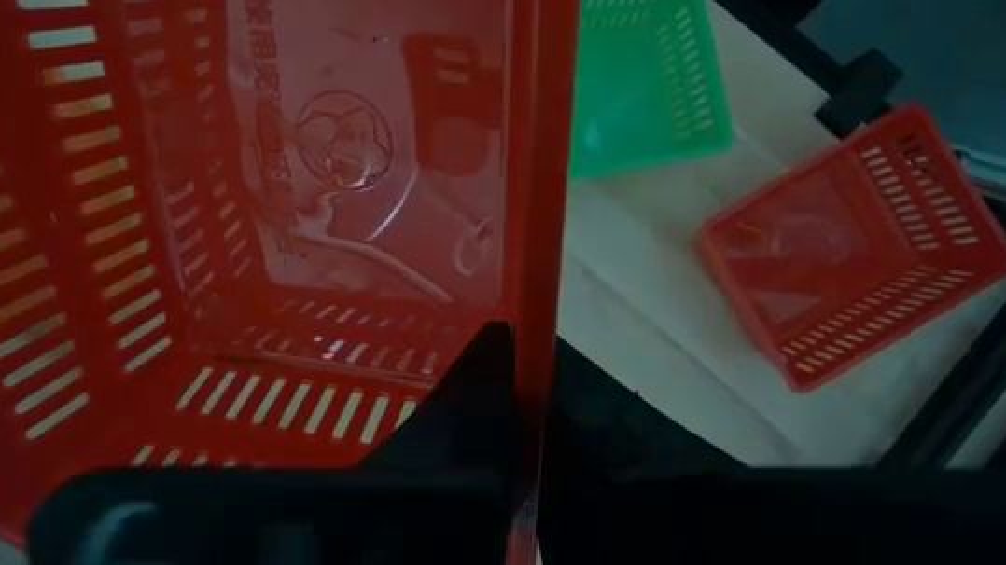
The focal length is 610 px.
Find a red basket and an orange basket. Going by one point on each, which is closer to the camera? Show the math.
Red basket: pixel (859, 247), depth ≈ 40.1 cm
Orange basket: pixel (215, 105), depth ≈ 17.0 cm
Compare the depths: 17.0 < 40.1
Answer: orange basket
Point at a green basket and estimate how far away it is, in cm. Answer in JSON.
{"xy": [652, 105], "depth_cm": 40.9}
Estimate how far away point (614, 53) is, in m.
0.411
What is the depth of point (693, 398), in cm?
40.0
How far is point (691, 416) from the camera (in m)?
0.399
